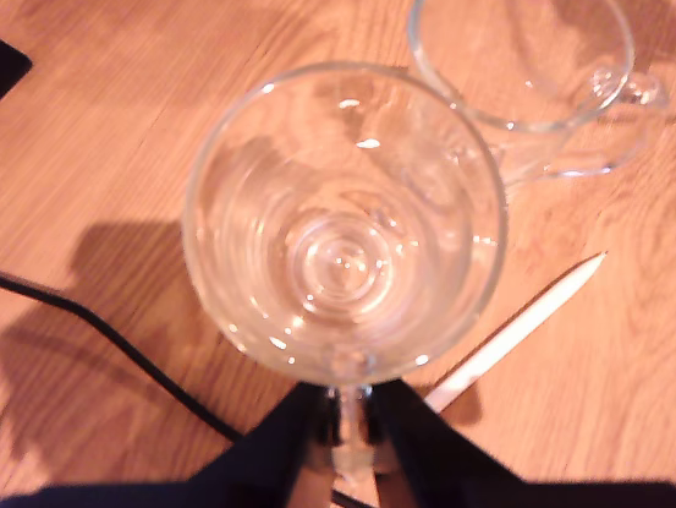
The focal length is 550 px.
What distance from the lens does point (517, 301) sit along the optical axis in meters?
0.25

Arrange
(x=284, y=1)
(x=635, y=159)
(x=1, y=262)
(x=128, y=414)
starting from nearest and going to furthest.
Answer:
1. (x=128, y=414)
2. (x=1, y=262)
3. (x=635, y=159)
4. (x=284, y=1)

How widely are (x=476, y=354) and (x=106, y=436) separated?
156 mm

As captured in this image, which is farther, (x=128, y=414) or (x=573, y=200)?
(x=573, y=200)

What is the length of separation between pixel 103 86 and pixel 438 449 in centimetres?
26.0

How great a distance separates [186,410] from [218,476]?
159 millimetres

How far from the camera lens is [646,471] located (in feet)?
0.74

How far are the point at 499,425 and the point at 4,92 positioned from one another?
281 mm

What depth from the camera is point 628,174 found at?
0.27 meters

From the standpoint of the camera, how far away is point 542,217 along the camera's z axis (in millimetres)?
262

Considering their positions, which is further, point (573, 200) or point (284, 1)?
point (284, 1)

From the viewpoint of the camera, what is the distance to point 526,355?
0.24m

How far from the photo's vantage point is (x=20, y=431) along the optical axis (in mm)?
224

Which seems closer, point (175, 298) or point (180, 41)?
point (175, 298)

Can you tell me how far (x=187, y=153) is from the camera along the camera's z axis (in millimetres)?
268

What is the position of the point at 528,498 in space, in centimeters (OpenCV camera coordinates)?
(1.9, 2.4, 5.5)

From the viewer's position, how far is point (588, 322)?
24.5cm

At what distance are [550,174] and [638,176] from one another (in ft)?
0.14

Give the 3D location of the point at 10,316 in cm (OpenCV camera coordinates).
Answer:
(-14.1, 2.7, 23.9)

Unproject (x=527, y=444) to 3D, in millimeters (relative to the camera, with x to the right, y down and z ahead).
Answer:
(78, 78, 227)

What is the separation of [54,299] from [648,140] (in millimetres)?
289

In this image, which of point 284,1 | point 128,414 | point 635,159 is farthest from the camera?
point 284,1

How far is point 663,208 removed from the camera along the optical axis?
0.27 m
